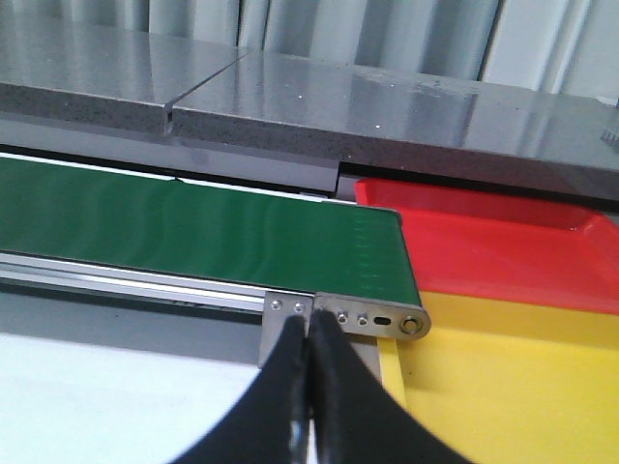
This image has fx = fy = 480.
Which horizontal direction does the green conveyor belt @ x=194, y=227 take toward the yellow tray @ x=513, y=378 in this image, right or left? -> right
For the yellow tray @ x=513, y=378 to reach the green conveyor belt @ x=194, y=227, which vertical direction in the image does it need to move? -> up
